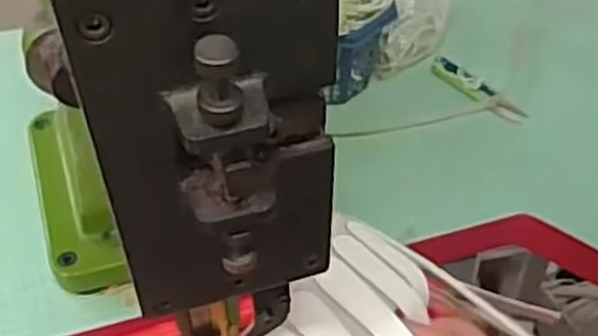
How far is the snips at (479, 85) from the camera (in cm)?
73.0
